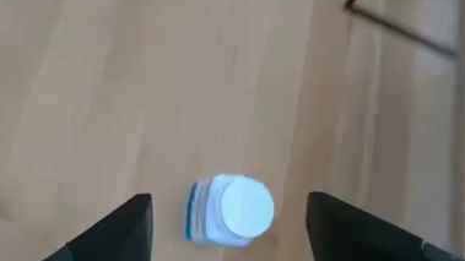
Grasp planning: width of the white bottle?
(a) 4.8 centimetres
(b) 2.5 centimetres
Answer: a
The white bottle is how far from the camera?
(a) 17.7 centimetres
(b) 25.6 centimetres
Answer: b
